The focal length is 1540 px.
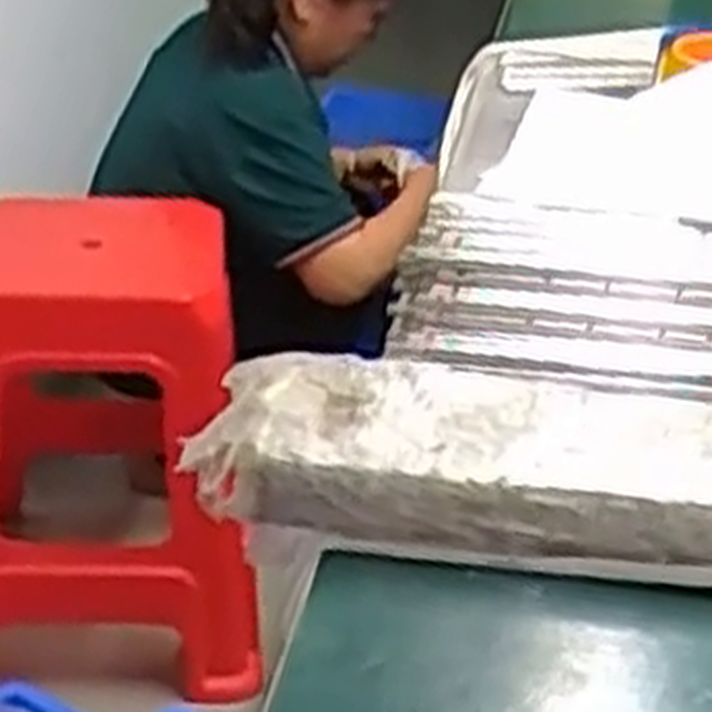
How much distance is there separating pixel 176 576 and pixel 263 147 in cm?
51.5

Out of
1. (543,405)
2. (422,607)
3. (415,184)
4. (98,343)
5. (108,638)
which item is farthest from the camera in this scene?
(415,184)

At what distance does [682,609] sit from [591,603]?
3.9 centimetres

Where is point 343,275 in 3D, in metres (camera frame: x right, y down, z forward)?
(-0.016, -0.095, 1.840)

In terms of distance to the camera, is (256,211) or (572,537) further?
(256,211)

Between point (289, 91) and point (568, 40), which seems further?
point (289, 91)

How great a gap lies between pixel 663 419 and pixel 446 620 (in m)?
0.156

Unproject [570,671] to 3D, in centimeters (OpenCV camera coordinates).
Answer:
(8.4, 12.4, 60.5)

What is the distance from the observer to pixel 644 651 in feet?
2.057

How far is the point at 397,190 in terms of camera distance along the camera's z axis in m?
2.038

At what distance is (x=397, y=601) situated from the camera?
647 mm

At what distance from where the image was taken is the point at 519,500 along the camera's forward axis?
676 millimetres

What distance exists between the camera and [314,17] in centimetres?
177.0

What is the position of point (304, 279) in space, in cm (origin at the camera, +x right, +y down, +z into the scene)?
(-6.3, -9.1, 185.4)

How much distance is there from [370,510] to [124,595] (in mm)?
1013

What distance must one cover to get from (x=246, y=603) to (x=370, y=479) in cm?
104.5

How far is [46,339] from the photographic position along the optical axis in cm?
150.4

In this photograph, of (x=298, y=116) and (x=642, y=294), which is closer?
(x=642, y=294)

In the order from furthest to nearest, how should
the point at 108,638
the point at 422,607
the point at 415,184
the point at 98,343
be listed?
the point at 415,184 > the point at 108,638 > the point at 98,343 > the point at 422,607

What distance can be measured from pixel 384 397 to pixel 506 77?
0.715m

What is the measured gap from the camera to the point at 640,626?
64.2cm

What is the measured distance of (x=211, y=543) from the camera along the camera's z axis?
1.629 meters

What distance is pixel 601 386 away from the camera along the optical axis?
2.444 ft
